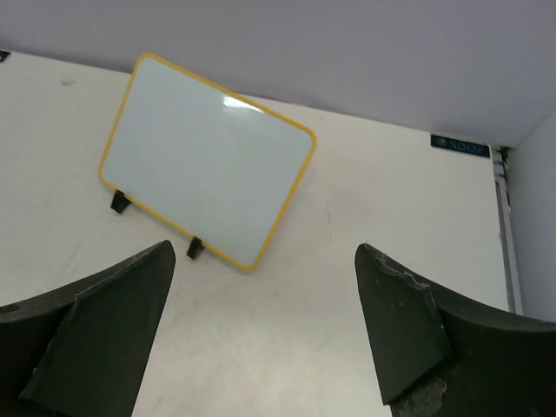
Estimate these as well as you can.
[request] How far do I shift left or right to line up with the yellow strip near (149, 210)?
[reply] 0.191 meters left, approximately.
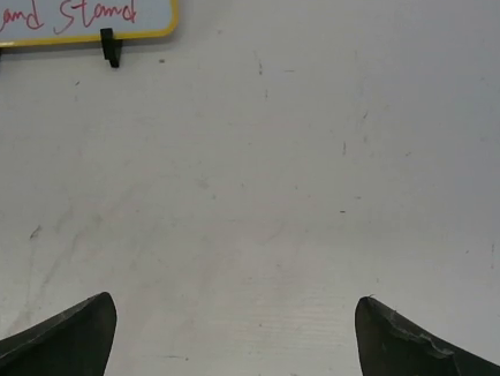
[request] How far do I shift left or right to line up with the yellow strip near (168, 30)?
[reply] 0.087 meters left, approximately.
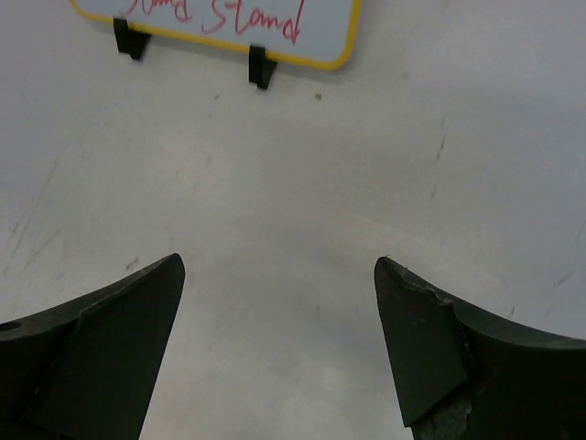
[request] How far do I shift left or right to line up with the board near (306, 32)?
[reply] 0.015 meters right, approximately.
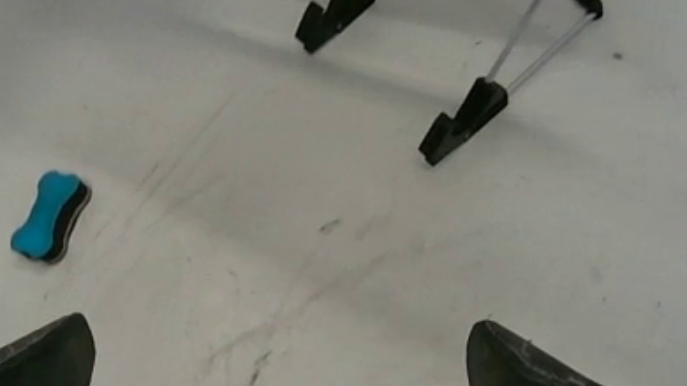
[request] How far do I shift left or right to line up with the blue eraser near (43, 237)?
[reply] 0.198 meters left, approximately.
